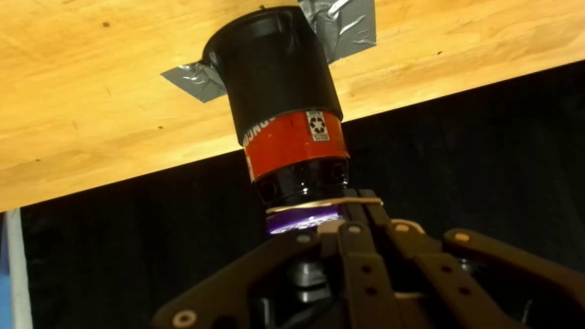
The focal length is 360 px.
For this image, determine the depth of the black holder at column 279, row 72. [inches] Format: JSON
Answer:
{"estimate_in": 9.4}
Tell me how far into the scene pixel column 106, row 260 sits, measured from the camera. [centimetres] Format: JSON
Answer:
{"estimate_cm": 85.7}
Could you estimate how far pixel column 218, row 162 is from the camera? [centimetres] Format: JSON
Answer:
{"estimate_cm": 87.7}
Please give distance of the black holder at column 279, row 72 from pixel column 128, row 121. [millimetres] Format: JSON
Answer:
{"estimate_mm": 188}
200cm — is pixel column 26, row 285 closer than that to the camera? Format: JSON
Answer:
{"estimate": true}
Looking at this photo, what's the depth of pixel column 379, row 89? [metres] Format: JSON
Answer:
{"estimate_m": 0.435}
